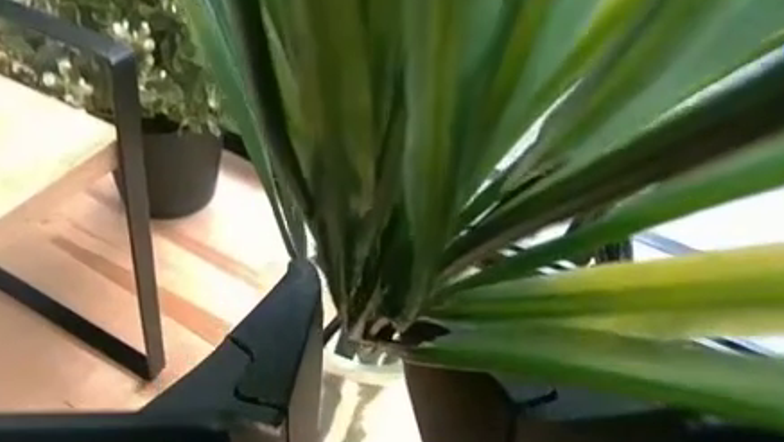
What is the current distance between the fingertips and the flowers at (445, 96)? Measure in mm. No need to be exact. Answer: 51
